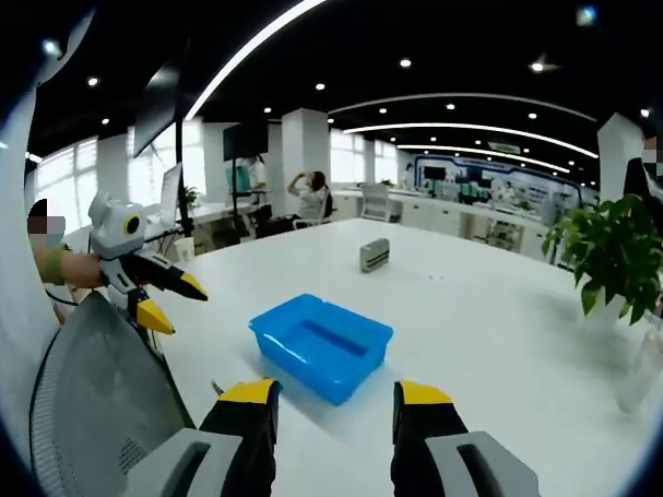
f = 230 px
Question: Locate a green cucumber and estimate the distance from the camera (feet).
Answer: The camera can't see the green cucumber from here.

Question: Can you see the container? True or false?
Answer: True

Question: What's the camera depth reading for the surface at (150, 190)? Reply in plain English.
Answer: The surface at (150, 190) has a depth from the camera of 9.7 feet.

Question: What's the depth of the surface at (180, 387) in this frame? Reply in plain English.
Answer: Measured from the camera, the surface at (180, 387) is 0.7 feet away.

